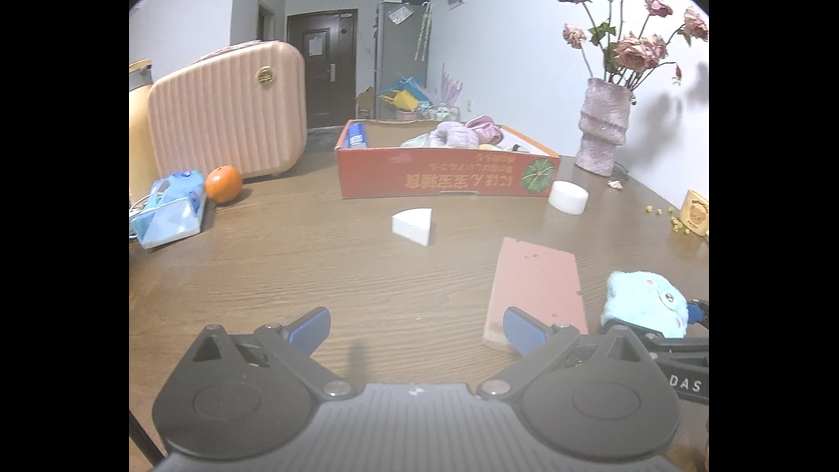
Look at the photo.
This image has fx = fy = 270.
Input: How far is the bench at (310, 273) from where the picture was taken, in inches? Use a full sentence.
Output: The bench at (310, 273) appears at a camera distance of 9.1 in.
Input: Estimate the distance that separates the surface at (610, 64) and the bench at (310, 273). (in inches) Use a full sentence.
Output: The distance of the surface at (610, 64) from the bench at (310, 273) is about 27.1 in.
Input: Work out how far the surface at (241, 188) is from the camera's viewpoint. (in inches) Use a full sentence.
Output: In this image, the depth of the surface at (241, 188) is roughly 15.0 in.
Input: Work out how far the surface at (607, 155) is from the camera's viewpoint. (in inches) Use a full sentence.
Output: From the viewpoint of this photo, the surface at (607, 155) is 20.6 in away.
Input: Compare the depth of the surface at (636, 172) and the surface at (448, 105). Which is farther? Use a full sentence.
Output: From the camera's viewpoint, the farther of the surface at (636, 172) and the surface at (448, 105) is the surface at (448, 105).
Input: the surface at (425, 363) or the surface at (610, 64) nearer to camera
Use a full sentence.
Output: Of the surface at (425, 363) and the surface at (610, 64), the lower depth value goes to the surface at (425, 363).
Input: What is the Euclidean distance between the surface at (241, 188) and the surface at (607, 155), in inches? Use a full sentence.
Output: Measured in 3D, the distance from the surface at (241, 188) to the surface at (607, 155) is 30.9 in.
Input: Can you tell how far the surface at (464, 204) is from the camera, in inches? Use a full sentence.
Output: The camera is separated from the surface at (464, 204) by 13.8 in.
